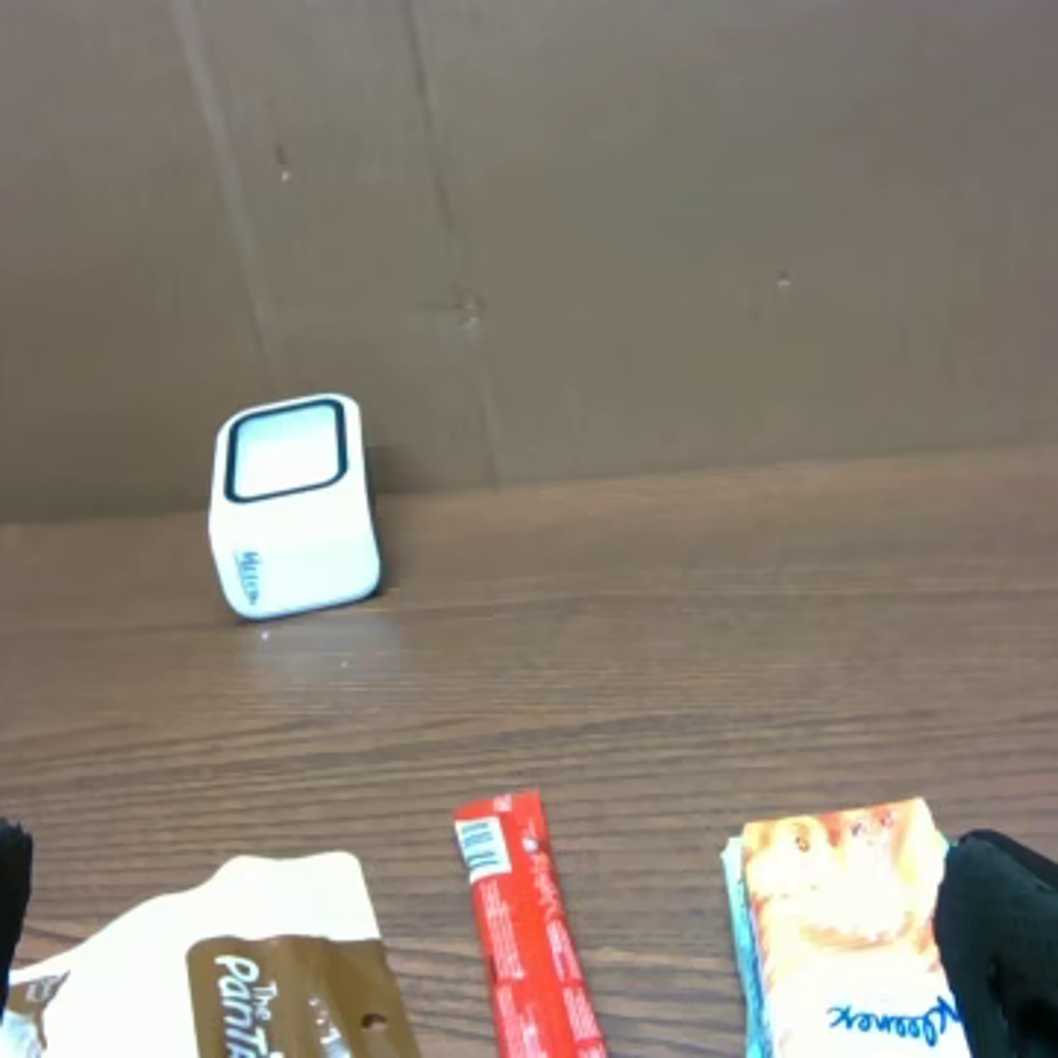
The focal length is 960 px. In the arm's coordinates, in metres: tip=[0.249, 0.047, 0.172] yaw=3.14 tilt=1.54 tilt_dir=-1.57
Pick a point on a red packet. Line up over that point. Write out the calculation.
Red packet: at (536, 980)
Where the gripper would land: below the image
Error right in the image ~ -0.015 m
Error up in the image ~ 0.124 m
Image right, in the arm's axes = (cos(yaw), sin(yaw)) = (cos(3.14), sin(3.14)) = (-1.000, 0.002)
Image up, in the arm's axes = (-sin(yaw), cos(yaw)) = (-0.002, -1.000)
Move = error right * image right + error up * image up = -0.015 * (-1.000, 0.002) + 0.124 * (-0.002, -1.000) = (0.015, -0.124) m
Target = tip + move = (0.249, 0.047) + (0.015, -0.124) = (0.264, -0.077) m
Length of the move = sqrt(0.015**2 + (-0.124)**2) = 0.125 m
Lined up before moving (within 0.02 m)? 0.125 >= 0.02, so no
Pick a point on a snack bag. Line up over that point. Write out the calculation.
Snack bag: at (236, 971)
Where the gripper would land: below the image
Error right in the image ~ -0.104 m
Error up in the image ~ 0.126 m
Image right, in the arm's axes = (cos(yaw), sin(yaw)) = (cos(3.14), sin(3.14)) = (-1.000, 0.002)
Image up, in the arm's axes = (-sin(yaw), cos(yaw)) = (-0.002, -1.000)
Move = error right * image right + error up * image up = -0.104 * (-1.000, 0.002) + 0.126 * (-0.002, -1.000) = (0.104, -0.126) m
Target = tip + move = (0.249, 0.047) + (0.104, -0.126) = (0.353, -0.079) m
Length of the move = sqrt(0.104**2 + (-0.126)**2) = 0.163 m
Lined up before moving (within 0.02 m)? 0.163 >= 0.02, so no
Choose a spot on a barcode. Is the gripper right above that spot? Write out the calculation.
Barcode: at (477, 833)
Where the gripper would land: below the image
Error right in the image ~ -0.034 m
Error up in the image ~ 0.188 m
Image right, in the arm's axes = (cos(yaw), sin(yaw)) = (cos(3.14), sin(3.14)) = (-1.000, 0.002)
Image up, in the arm's axes = (-sin(yaw), cos(yaw)) = (-0.002, -1.000)
Move = error right * image right + error up * image up = -0.034 * (-1.000, 0.002) + 0.188 * (-0.002, -1.000) = (0.034, -0.188) m
Target = tip + move = (0.249, 0.047) + (0.034, -0.188) = (0.283, -0.141) m
Length of the move = sqrt(0.034**2 + (-0.188)**2) = 0.191 m
Lined up (within 0.02 m)? 0.191 >= 0.02, so no
